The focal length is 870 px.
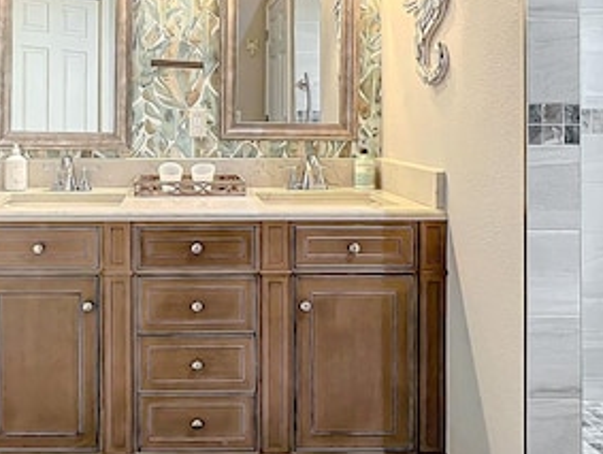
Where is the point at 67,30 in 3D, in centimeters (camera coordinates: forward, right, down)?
(325, -91, -76)

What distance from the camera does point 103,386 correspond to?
2720 millimetres

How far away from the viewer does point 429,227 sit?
2.80 m

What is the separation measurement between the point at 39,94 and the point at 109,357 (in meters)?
1.14

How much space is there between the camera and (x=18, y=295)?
2645 mm

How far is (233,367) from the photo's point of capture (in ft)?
9.13

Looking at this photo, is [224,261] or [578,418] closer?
[578,418]

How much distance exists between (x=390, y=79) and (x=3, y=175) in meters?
1.52

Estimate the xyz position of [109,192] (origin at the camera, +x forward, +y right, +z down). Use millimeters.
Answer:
(3260, -729, -127)

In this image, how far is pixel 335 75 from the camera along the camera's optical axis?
340cm

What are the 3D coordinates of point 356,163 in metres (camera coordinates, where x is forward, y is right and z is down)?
(3.39, 0.21, -0.25)

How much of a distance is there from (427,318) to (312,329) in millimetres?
358

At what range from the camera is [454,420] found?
2780 mm

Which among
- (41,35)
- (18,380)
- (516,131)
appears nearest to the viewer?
(516,131)

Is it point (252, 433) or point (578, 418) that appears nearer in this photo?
point (578, 418)

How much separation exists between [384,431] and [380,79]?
133 cm

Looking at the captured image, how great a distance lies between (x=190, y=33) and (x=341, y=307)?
126 centimetres

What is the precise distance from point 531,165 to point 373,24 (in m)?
1.41

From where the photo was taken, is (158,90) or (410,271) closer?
(410,271)

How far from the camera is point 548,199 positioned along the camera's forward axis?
220 cm

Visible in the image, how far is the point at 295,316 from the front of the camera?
9.15 feet

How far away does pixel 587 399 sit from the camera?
375 cm

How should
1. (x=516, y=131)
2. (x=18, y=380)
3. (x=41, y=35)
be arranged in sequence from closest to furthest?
(x=516, y=131)
(x=18, y=380)
(x=41, y=35)
